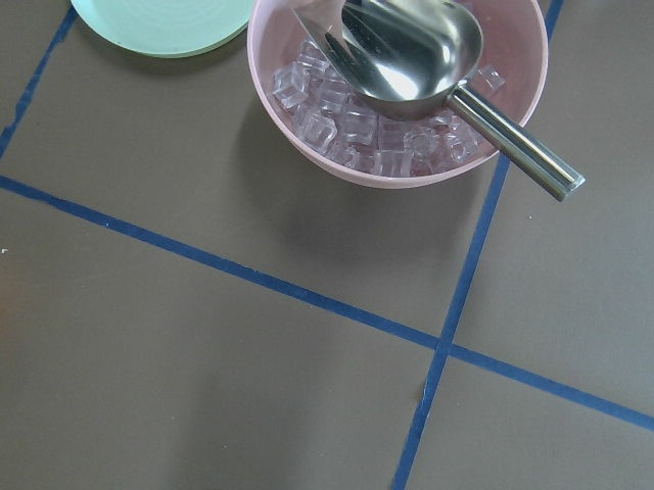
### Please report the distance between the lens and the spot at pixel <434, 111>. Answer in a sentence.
Measured from the camera, the spot at pixel <434, 111> is 31.1 centimeters away.

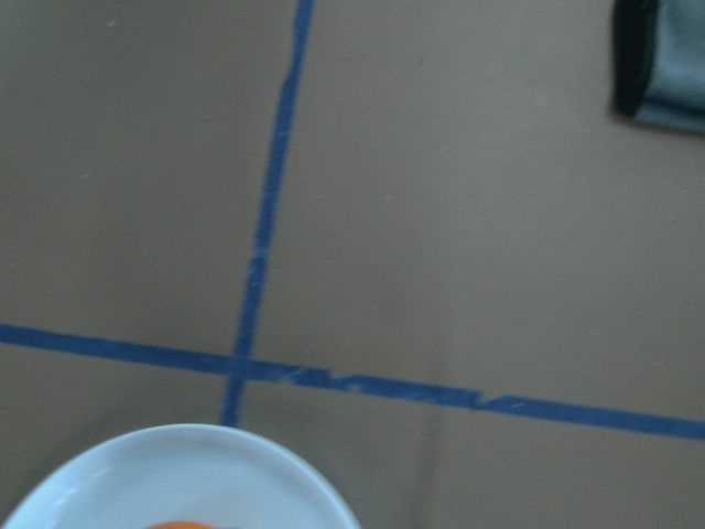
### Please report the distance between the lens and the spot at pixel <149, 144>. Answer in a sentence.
Measured from the camera, the spot at pixel <149, 144> is 28.8 centimeters away.

